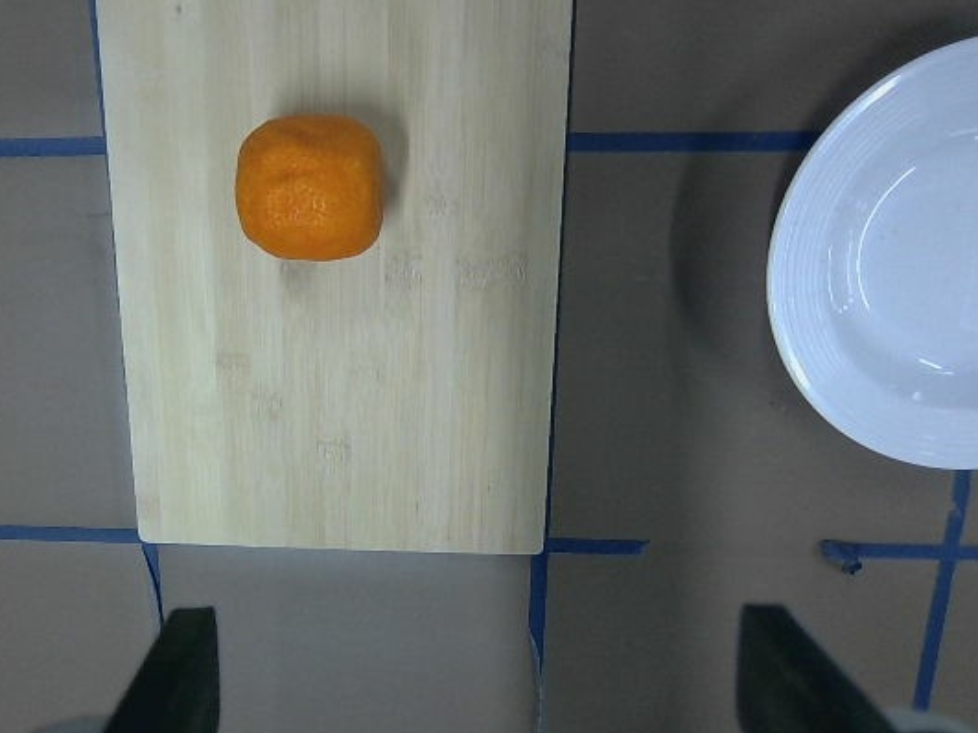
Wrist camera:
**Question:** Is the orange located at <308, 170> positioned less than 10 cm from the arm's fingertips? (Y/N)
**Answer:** N.

